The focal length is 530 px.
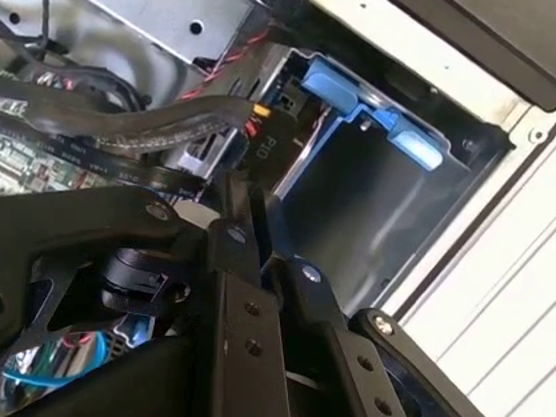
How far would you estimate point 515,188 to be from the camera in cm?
34.2

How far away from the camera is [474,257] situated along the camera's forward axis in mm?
355

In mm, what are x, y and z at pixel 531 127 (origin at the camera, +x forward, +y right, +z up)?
(154, 70, 22)

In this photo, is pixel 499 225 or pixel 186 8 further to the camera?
pixel 499 225

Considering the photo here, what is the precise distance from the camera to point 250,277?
0.361ft

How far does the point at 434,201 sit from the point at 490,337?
0.23m

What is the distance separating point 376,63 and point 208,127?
0.05 meters

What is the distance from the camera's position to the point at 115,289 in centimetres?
10.7

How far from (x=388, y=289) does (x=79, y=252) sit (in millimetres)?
112

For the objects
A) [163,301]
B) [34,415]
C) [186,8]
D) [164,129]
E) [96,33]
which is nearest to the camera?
[34,415]

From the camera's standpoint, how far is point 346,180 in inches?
10.28

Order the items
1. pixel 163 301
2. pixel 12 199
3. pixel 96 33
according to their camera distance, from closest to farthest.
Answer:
pixel 12 199 < pixel 163 301 < pixel 96 33

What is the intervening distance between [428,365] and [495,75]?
0.08m

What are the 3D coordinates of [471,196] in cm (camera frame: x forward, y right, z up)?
(16.4, 5.7, 0.3)

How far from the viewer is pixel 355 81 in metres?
0.16

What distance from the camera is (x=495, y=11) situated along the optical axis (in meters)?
0.14

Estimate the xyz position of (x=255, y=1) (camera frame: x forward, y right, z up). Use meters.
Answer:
(0.164, -0.007, 0.063)

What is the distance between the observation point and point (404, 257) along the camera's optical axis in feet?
0.59

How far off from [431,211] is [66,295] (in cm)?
12.3

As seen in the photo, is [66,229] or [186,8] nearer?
[66,229]

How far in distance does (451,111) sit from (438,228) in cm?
3.6

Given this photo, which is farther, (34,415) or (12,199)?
(12,199)

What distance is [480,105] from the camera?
0.15 meters
